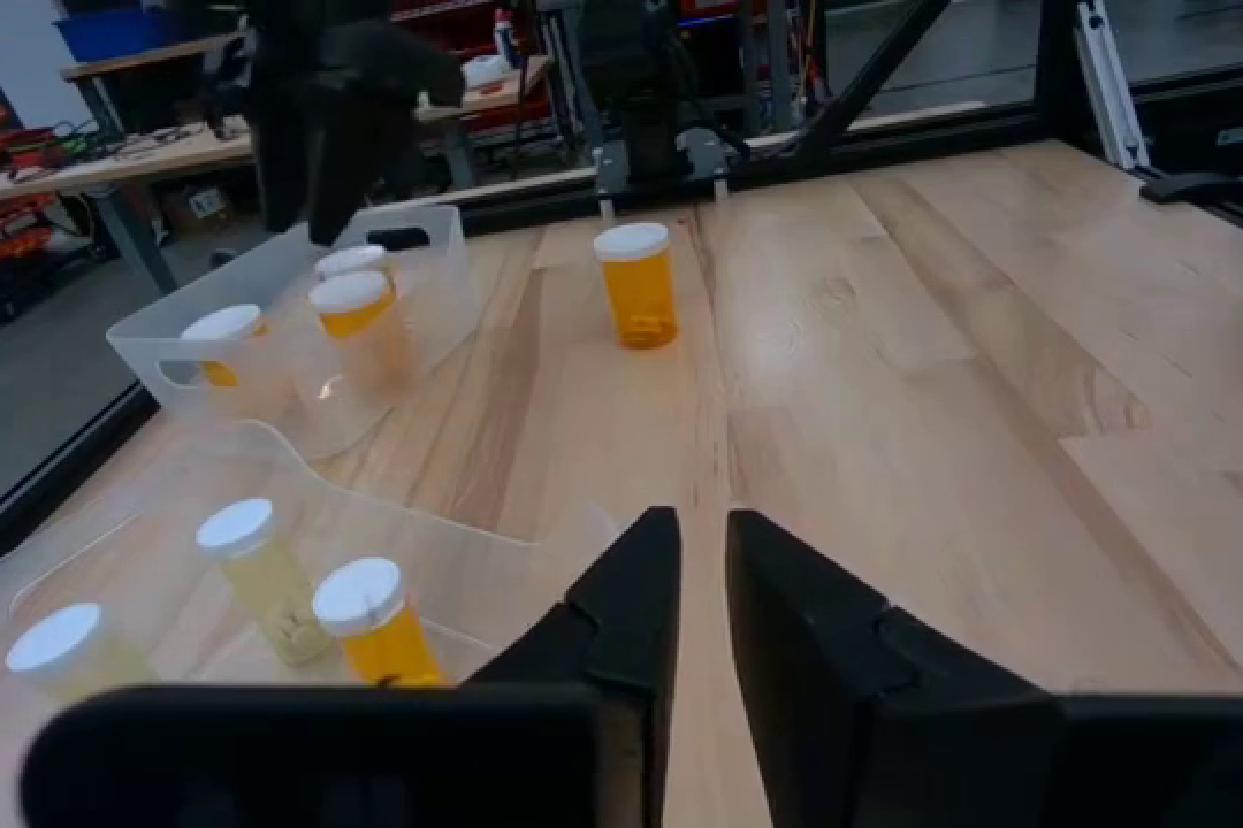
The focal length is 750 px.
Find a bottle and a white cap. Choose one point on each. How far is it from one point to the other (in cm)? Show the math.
Bottle: pixel (238, 539), depth ~ 25.8 cm
White cap: pixel (360, 594), depth ~ 22.1 cm
Offset across the image ~ 5.8 cm
Depth offset = 25.8 - 22.1 = 3.7 cm
Total distance = sqrt(offset across the image**2 + depth offset**2) = sqrt(5.8**2 + 3.7**2) = 6.9 cm
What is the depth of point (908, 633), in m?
0.068
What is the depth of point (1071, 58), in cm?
63.2
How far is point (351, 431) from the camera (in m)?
0.437
